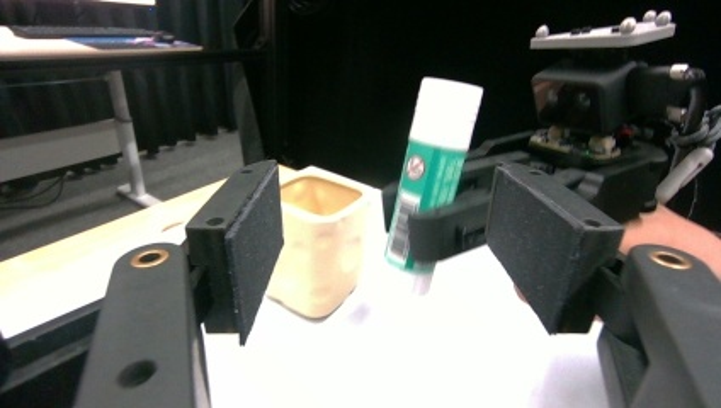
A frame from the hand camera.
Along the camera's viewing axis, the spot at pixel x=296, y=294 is 32.0 centimetres out.
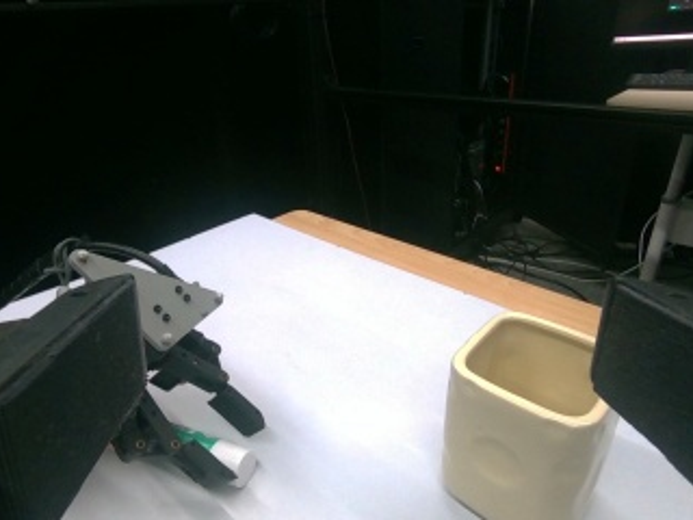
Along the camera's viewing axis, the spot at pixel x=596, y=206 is 175.6 centimetres out.
